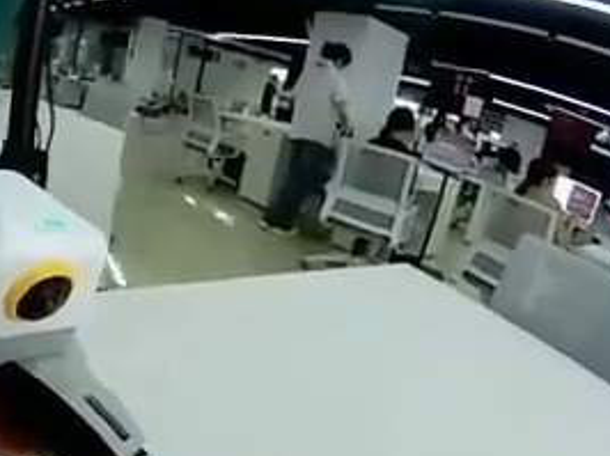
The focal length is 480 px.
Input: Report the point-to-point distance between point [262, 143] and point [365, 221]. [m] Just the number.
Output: 1.7
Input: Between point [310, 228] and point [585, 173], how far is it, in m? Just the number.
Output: 2.1
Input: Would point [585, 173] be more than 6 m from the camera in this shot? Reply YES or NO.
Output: NO.
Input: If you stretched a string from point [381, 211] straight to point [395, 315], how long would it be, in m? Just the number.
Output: 2.2
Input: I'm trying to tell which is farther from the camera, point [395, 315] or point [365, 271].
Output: point [365, 271]
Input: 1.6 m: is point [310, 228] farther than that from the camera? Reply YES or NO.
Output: YES.
